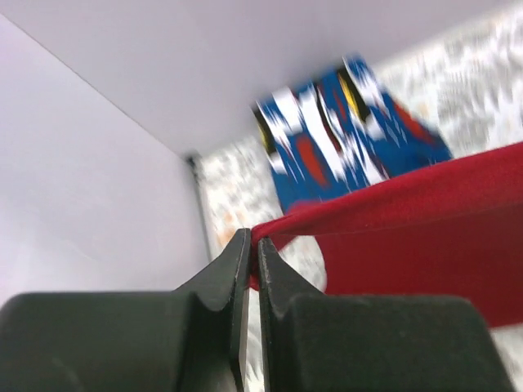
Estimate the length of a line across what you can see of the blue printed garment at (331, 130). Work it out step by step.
True size ≈ 22.7 cm
Opposite edges: (266, 153), (401, 107)
Apparent size = √((401 - 266)² + (153 - 107)²) = 143 px
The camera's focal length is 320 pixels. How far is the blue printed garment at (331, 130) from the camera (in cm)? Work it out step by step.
Depth = focal length × true size / apparent size = 320 × 22.7 / 143 = 50.8 cm
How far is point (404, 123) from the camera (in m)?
0.484
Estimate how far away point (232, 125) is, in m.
0.659
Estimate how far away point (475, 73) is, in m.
0.526
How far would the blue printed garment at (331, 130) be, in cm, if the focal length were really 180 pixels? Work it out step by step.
Depth = focal length × true size / apparent size = 180 × 22.7 / 143 = 28.6 cm
